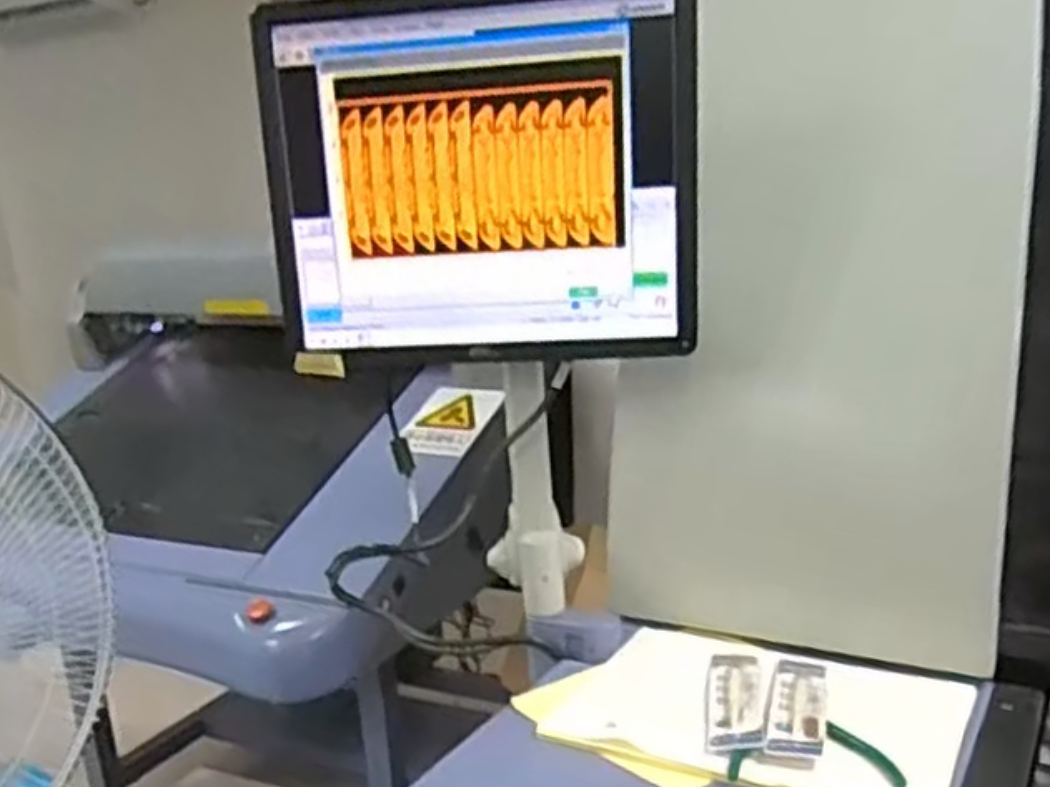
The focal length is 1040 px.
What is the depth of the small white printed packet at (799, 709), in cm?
86.4
